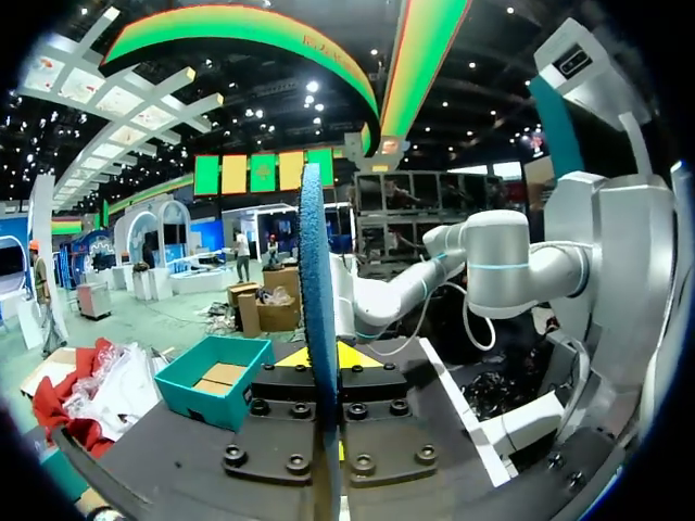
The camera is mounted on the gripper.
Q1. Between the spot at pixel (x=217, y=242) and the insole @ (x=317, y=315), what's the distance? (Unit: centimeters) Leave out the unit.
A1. 763.9

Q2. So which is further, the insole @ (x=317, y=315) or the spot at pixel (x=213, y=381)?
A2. spot at pixel (x=213, y=381)

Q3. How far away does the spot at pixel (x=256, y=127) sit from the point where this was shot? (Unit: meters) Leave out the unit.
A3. 6.282

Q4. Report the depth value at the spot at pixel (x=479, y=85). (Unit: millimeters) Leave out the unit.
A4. 3859

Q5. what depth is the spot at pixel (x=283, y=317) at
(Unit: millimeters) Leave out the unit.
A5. 2956

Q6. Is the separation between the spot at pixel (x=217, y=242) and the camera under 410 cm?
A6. no

